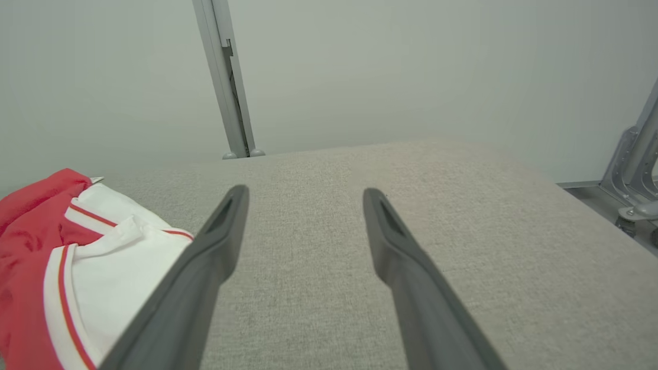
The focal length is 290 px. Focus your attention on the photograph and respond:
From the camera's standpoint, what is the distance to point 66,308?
16.8cm

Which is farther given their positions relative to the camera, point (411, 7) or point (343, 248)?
point (411, 7)

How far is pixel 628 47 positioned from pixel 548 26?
212mm

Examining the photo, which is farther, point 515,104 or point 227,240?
point 515,104

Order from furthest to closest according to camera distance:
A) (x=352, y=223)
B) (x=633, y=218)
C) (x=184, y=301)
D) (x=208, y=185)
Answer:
1. (x=633, y=218)
2. (x=208, y=185)
3. (x=352, y=223)
4. (x=184, y=301)

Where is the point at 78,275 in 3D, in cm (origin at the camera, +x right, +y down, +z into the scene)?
(-17.7, 6.4, 19.0)

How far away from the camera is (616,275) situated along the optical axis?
22.2 centimetres

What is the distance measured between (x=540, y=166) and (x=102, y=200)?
0.952m

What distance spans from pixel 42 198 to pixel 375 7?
62.2cm

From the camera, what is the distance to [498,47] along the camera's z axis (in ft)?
2.065

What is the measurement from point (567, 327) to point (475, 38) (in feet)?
1.989

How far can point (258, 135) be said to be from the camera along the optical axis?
0.694m

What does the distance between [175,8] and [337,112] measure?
1.295ft

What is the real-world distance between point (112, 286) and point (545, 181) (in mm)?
431

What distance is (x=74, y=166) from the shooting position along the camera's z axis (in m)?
0.679

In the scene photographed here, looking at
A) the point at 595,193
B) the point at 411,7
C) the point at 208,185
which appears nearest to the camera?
the point at 208,185

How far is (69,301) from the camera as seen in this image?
172 millimetres

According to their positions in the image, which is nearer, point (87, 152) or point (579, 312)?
point (579, 312)

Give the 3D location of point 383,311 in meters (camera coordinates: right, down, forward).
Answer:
(0.037, 0.086, 0.201)

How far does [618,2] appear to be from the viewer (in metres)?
0.592

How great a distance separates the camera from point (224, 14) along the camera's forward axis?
0.553 m

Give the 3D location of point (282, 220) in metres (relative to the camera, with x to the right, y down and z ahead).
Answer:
(-0.045, 0.034, 0.280)

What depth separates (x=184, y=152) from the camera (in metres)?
0.693
